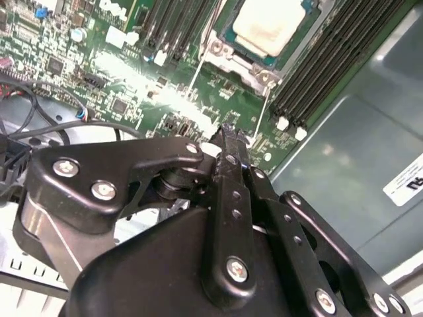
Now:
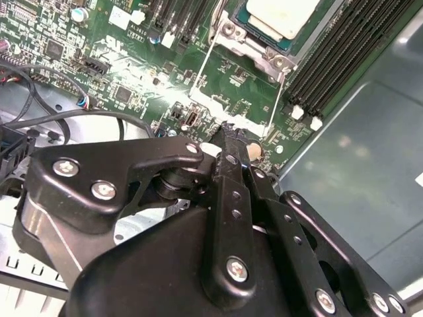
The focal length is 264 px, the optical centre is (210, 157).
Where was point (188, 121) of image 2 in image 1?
[181, 131]
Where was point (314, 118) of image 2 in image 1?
[299, 128]
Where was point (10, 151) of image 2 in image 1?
[15, 162]
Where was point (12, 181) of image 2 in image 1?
[15, 188]
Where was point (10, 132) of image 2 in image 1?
[14, 143]
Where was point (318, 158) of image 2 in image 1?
[304, 165]
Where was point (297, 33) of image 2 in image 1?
[281, 50]
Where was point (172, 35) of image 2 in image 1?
[165, 53]
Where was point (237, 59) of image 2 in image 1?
[225, 75]
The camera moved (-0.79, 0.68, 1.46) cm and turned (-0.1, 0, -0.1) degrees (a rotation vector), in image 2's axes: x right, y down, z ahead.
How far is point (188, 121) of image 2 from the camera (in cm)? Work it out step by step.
Match in image 1: (181, 131)
Lens distortion: small
With the camera's turn undone = (181, 131) rotated by (0.1, 0, 0.1) degrees = (181, 130)
Disparity in y = 130 - 121 = 9 px, too small to triangulate
Depth ≈ 22.0 cm
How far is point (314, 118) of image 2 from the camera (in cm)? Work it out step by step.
Match in image 1: (299, 128)
Lens distortion: small
With the camera's turn undone = (299, 128) rotated by (0.1, 0, 0.1) degrees = (299, 128)
Disparity in x = 299 - 314 = -15 px
Pixels from centre = 299 - 210 = 89 px
Depth = (focal length * move right - pixels from centre * move ahead) / disparity = (264 * (-0.79) - 89 * 1.46) / (-15) = (-208.56 - 129.94) / (-15) = -338.5 / (-15) = 22.6 cm
